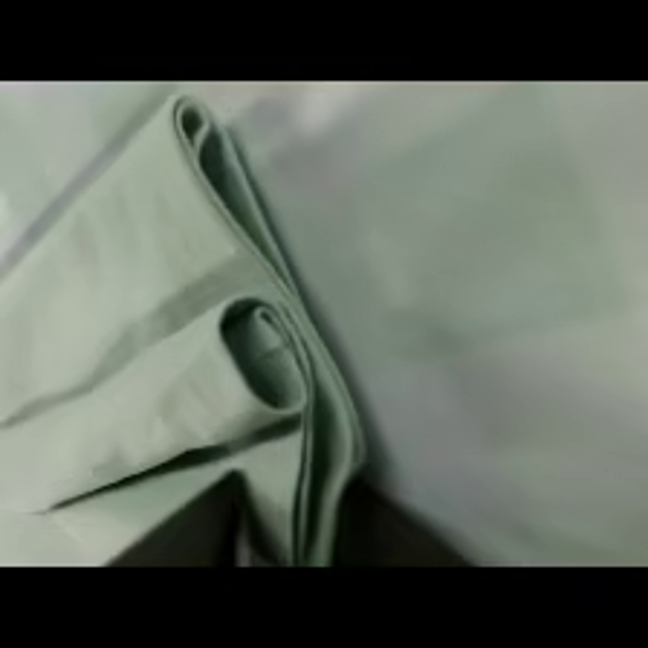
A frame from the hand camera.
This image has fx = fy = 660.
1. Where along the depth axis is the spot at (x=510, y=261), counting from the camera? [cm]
Approx. 12.4 cm
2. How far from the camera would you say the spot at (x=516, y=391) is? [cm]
Approx. 13.5 cm
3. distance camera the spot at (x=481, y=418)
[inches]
Approx. 5.6 in
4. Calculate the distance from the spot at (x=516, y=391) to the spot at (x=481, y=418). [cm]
Approx. 1.1 cm
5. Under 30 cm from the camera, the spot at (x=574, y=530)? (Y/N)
Y
